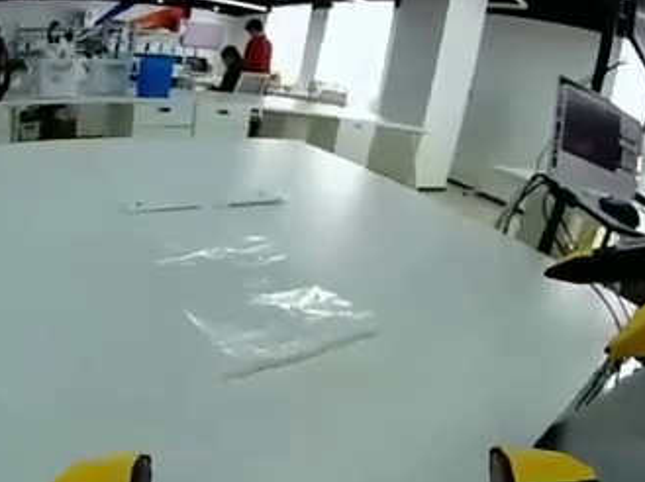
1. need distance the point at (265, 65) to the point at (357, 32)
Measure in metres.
1.92 m
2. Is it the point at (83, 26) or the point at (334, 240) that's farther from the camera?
The point at (83, 26)
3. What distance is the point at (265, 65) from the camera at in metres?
4.40 m
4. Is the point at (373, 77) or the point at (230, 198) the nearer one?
The point at (230, 198)
